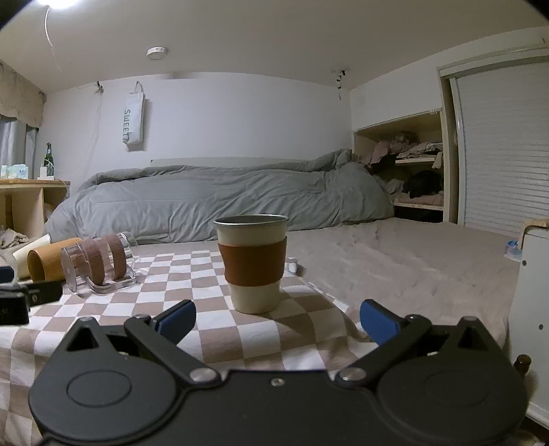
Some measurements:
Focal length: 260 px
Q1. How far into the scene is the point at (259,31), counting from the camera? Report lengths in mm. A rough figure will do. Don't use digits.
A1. nine hundred forty millimetres

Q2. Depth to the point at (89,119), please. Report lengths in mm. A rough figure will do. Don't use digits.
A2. one thousand one hundred twenty-three millimetres

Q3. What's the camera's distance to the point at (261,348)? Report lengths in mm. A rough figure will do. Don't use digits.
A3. two hundred thirty-nine millimetres

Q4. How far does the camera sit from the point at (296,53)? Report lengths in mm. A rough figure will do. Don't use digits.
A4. one thousand one hundred seventy-six millimetres

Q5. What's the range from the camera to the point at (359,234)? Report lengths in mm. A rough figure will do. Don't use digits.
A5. one thousand sixty-four millimetres

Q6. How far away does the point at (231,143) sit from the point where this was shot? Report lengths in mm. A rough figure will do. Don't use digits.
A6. one thousand four hundred ninety-four millimetres

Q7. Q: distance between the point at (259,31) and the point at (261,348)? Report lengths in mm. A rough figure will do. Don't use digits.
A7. one thousand three hundred thirty-one millimetres

